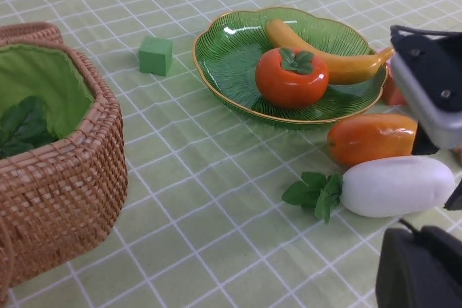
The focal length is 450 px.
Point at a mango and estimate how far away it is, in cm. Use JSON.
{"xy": [371, 137], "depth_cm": 43.9}
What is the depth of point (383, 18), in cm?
71.3
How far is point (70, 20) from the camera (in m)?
0.63
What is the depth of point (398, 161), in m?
0.42
